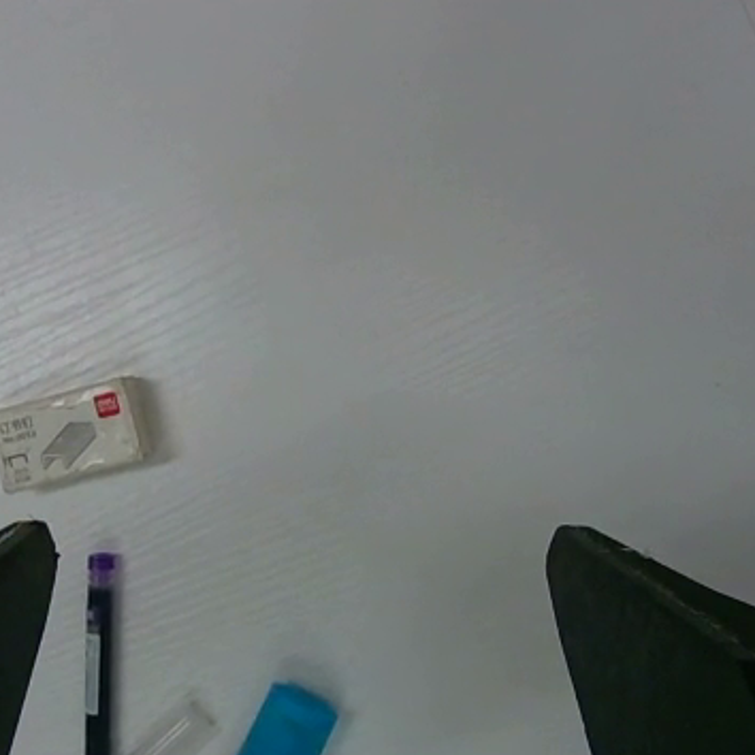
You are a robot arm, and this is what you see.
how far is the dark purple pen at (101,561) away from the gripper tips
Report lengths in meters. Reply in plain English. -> I estimate 0.174 m.
